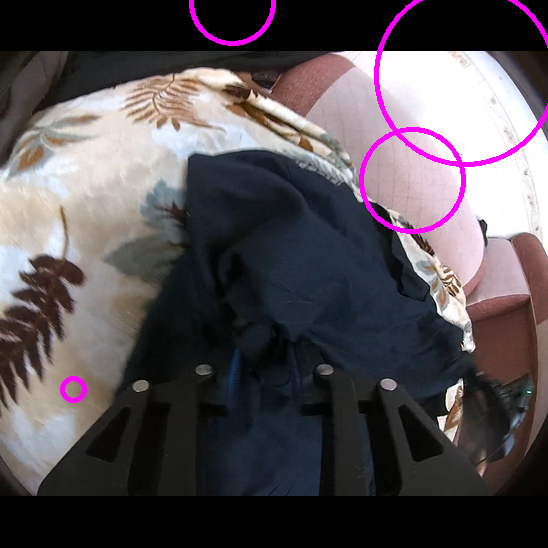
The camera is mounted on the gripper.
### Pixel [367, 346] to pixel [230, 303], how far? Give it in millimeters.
138 mm

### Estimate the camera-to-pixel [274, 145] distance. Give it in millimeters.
250 mm

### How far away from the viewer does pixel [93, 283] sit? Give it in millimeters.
97 mm

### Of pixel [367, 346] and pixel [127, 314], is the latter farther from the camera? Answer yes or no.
no

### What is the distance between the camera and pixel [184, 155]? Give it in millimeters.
167 mm

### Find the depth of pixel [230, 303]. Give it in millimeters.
107 mm

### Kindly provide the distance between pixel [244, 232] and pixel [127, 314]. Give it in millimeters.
87 mm

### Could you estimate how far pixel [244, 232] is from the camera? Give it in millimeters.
127 mm

